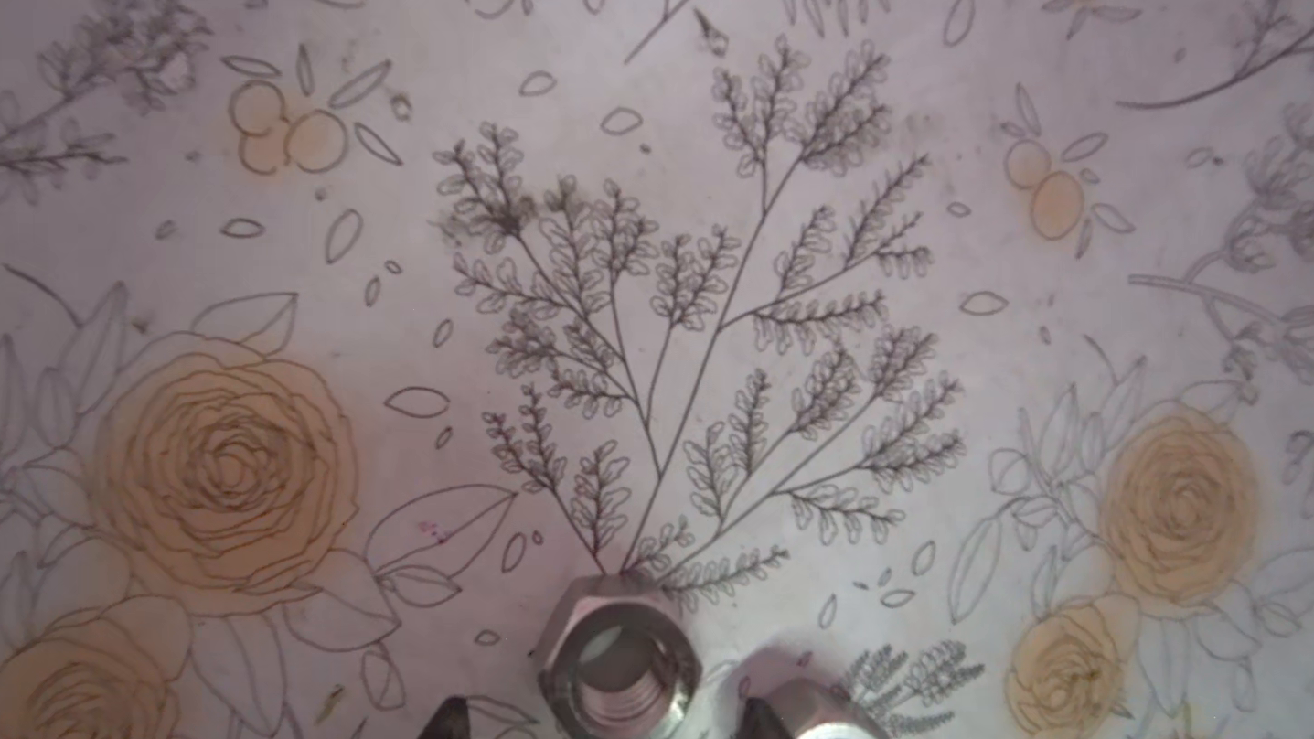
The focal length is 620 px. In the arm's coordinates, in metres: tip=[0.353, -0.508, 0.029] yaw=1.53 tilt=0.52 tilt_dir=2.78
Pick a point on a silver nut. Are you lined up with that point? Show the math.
Silver nut: pixel (619, 684)
Going straight down, the gripper lands at: (606, 697)
Offset right in the image ≈ 0.003 m
Offset up in the image ≈ 0.002 m
Image right, in the arm's axes = (cos(yaw), sin(yaw)) = (cos(1.53), sin(1.53)) = (0.041, 0.999)
Image up, in the arm's axes = (-sin(yaw), cos(yaw)) = (-0.999, 0.041)
Move = offset right × image right + offset up × image up = 0.003 × (0.041, 0.999) + 0.002 × (-0.999, 0.041) = (-0.002, 0.003) m
New position = tip + move = (0.353, -0.508) + (-0.002, 0.003) = (0.351, -0.505) m
Distance to move = √((-0.002)² + 0.003²) = 0.004 m
Lined up (within 0.02 m)? 0.004 < 0.02, so yes
